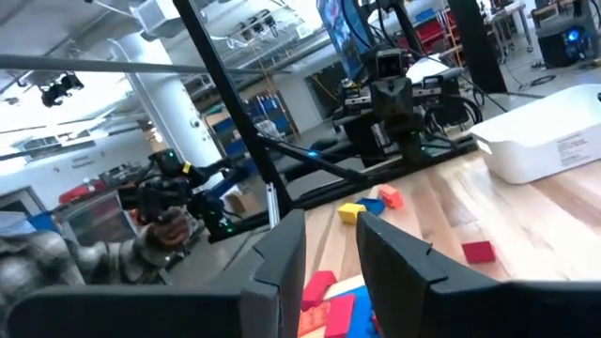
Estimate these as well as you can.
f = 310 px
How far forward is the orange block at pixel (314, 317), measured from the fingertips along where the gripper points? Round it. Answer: 0.19 meters
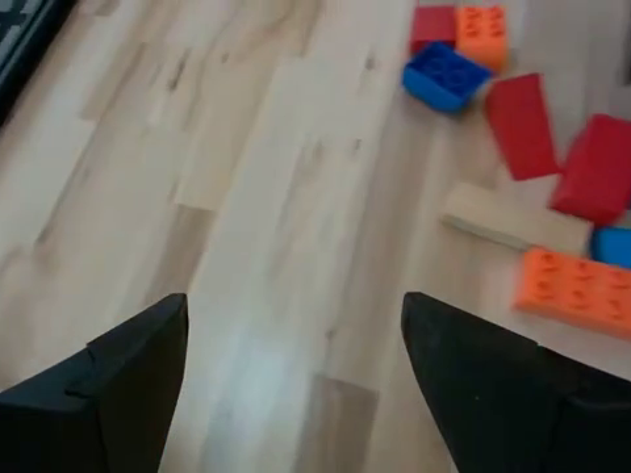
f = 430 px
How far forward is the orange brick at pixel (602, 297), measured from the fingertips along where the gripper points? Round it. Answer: 0.10 meters
